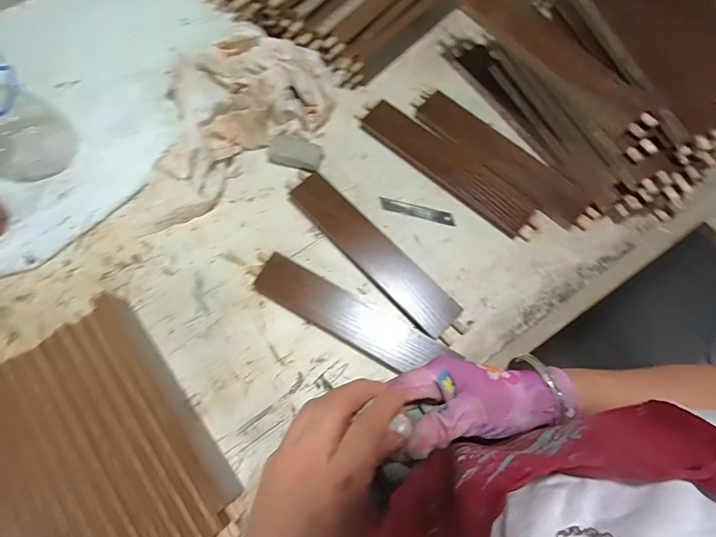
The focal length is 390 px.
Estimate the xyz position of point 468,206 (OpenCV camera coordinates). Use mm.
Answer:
(144, -81, 504)

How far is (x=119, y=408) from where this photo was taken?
390 mm

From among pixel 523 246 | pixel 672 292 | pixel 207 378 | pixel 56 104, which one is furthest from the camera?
pixel 672 292

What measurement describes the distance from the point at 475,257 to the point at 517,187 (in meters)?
0.111

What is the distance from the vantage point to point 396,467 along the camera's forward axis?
0.933 ft

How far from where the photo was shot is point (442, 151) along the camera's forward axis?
1.688 ft

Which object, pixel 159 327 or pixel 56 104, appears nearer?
pixel 159 327

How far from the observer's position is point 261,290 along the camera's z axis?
0.465 meters

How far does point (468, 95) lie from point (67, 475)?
64.7cm

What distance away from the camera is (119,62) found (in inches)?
22.73

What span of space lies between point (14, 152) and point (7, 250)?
0.134m

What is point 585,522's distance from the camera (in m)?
0.200

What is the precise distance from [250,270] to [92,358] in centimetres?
18.5

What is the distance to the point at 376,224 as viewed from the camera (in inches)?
19.76

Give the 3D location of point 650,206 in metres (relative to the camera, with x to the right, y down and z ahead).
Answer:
(0.375, -0.080, 0.499)

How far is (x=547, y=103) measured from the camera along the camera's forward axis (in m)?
0.496

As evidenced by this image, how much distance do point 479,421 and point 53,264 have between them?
1.707 feet

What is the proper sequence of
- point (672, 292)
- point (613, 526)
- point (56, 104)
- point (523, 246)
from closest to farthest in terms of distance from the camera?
point (613, 526) → point (523, 246) → point (56, 104) → point (672, 292)

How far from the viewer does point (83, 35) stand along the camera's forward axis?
591 millimetres

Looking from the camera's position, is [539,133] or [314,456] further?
[539,133]

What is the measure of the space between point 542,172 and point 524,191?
4.0cm

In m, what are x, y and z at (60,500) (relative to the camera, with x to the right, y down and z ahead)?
(-0.279, 0.217, 0.364)
